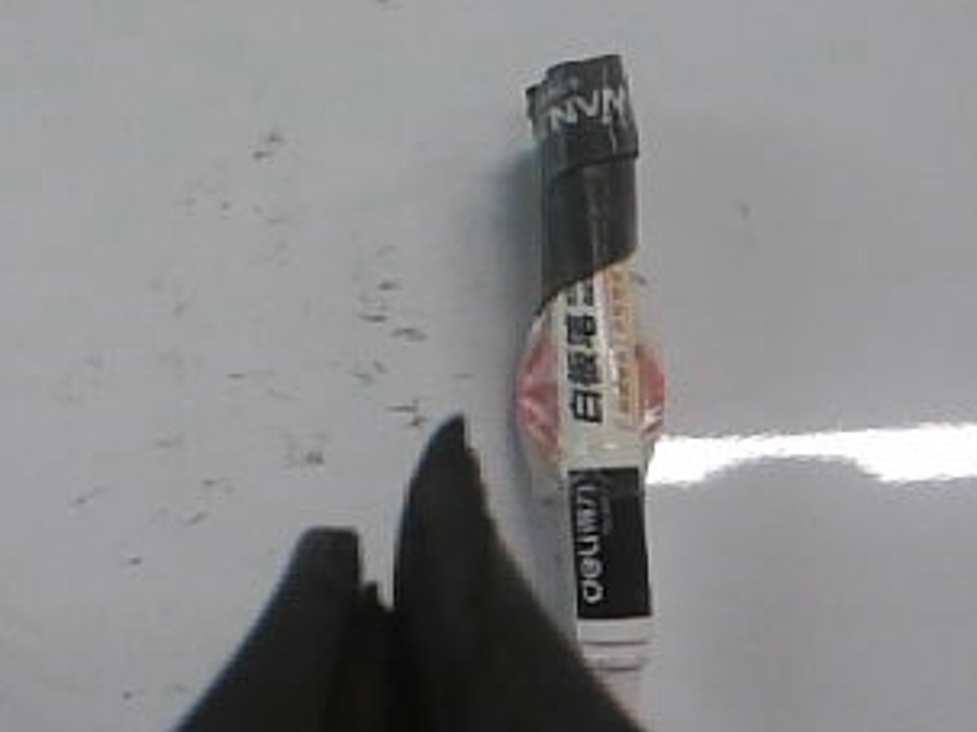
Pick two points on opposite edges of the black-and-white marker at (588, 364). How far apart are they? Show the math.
Actual size: about 2.7 cm
Edge pixels: (520, 364), (659, 364)
Size in pixels = 659 - 520 = 139 px
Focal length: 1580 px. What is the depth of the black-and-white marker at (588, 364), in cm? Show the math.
Distance = focal length * actual size / size in pixels = 1580 * 2.7 / 139 = 30.7 cm
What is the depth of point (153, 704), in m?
0.320
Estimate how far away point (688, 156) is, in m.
0.333
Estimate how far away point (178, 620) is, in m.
0.323
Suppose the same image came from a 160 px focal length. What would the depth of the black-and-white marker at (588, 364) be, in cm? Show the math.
Distance = focal length * actual size / size in pixels = 160 * 2.7 / 139 = 3.1 cm
